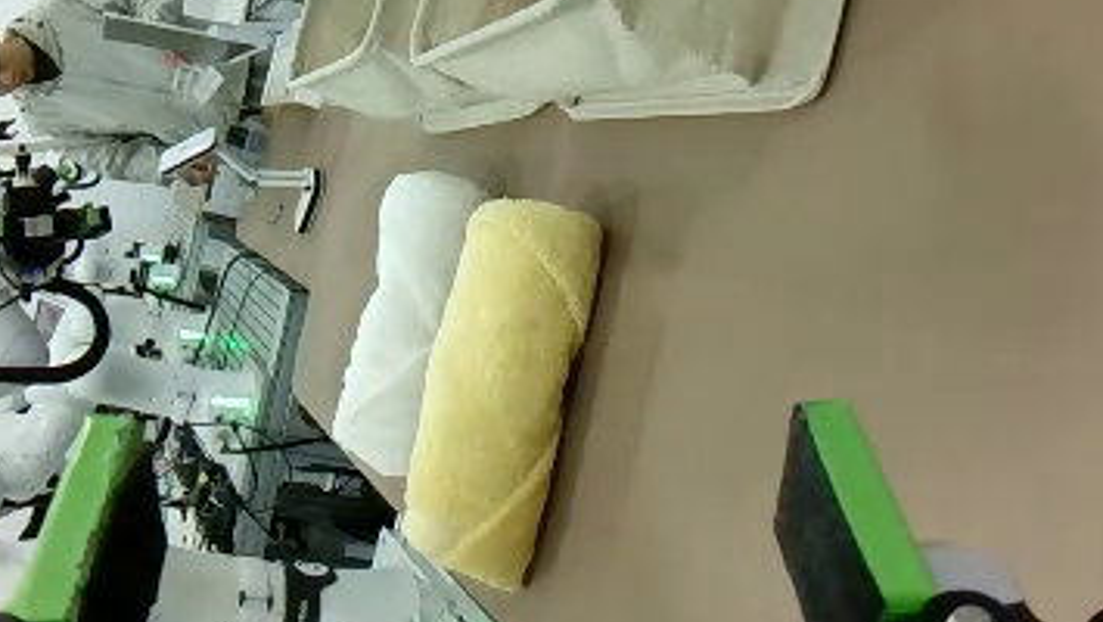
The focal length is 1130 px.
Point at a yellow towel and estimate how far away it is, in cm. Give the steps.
Position in the image: (517, 318)
Opposite edges: (454, 570), (541, 204)
Size in pixels = √((541 − 454)² + (570 − 204)²) = 376 px
Physical size ≈ 21.1 cm
Distance from the camera = focal length × physical size ÷ size in pixels = 1130 × 21.1 ÷ 376 = 63.4 cm
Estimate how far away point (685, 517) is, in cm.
50.1
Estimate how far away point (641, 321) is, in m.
0.585
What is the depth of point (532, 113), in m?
0.800
